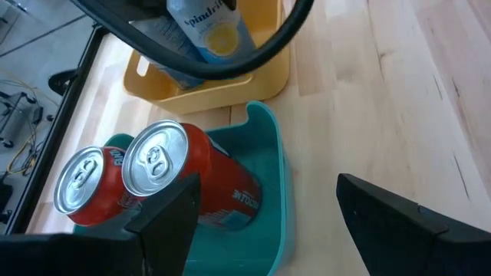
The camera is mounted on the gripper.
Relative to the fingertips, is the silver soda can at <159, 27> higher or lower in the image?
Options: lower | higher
higher

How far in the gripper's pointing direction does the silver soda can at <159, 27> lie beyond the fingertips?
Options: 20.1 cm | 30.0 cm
20.1 cm

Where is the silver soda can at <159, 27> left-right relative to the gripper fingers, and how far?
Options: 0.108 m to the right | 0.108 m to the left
0.108 m to the left

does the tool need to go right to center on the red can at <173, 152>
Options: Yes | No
No

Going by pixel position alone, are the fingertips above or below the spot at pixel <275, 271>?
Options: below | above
above

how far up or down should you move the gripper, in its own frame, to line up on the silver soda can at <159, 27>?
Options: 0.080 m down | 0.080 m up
0.080 m up

